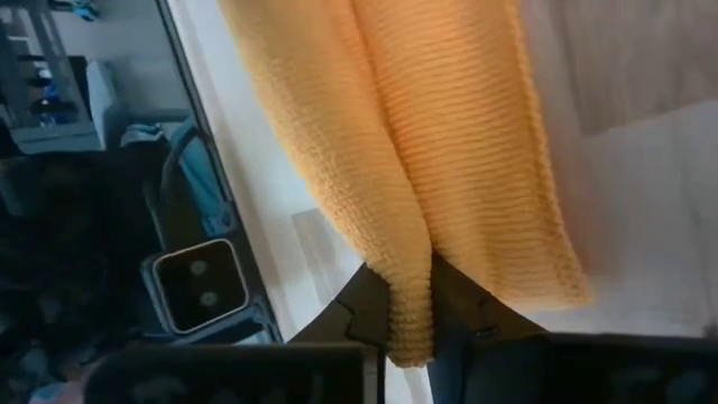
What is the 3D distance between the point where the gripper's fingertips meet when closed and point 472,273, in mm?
23

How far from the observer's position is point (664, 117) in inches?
2.79

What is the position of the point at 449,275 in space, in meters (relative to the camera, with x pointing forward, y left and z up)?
(0.087, -0.021, -0.017)

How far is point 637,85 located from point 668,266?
3.9 cm

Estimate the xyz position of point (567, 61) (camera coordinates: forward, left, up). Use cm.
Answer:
(7.9, -4.6, 3.1)

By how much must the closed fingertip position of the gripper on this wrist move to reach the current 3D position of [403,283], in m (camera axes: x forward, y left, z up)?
(-0.022, 0.000, -0.001)

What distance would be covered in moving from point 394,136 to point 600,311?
0.224ft

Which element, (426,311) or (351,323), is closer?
(351,323)

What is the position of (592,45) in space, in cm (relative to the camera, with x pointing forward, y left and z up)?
(7.6, -4.9, 3.3)

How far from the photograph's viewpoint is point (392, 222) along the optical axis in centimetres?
9.0

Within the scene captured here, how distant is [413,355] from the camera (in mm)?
84

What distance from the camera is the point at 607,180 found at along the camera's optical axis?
0.08 metres

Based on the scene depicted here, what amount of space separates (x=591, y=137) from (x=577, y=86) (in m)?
0.01

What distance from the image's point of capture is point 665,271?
7.8 centimetres

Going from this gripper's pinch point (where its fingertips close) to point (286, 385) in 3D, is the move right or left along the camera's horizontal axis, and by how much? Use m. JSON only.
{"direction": "left", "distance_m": 0.018}

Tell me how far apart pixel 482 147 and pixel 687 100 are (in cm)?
3.9

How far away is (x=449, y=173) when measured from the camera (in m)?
0.09

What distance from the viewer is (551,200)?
0.09 meters

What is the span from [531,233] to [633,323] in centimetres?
3.1

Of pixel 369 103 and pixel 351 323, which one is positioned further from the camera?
pixel 369 103

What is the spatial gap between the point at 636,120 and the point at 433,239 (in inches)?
2.03

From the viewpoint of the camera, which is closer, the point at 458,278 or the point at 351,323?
the point at 351,323

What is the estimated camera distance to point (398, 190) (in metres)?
0.09

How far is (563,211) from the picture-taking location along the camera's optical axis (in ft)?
0.29
